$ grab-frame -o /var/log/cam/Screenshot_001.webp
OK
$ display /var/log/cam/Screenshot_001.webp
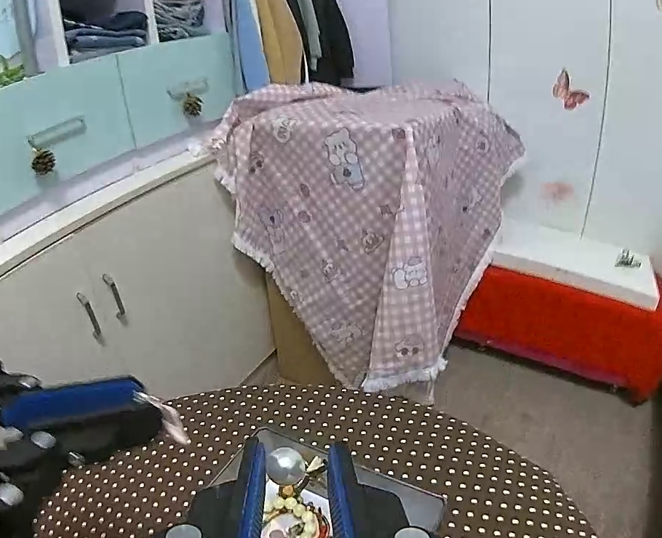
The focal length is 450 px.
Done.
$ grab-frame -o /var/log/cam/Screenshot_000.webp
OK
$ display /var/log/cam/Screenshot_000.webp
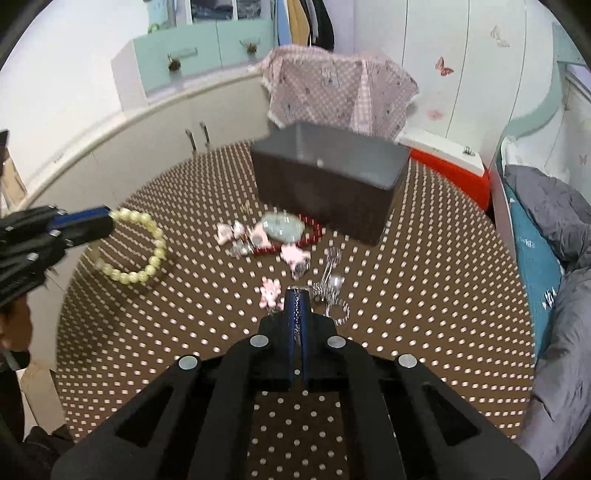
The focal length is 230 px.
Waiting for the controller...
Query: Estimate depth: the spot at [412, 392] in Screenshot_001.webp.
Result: 43.6 inches
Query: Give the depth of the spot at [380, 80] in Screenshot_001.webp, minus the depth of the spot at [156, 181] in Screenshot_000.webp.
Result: 45.0 inches
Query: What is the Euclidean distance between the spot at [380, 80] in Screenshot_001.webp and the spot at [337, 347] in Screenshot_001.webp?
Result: 36.5 inches
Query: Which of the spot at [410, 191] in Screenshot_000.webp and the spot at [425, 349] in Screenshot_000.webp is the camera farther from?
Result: the spot at [410, 191] in Screenshot_000.webp
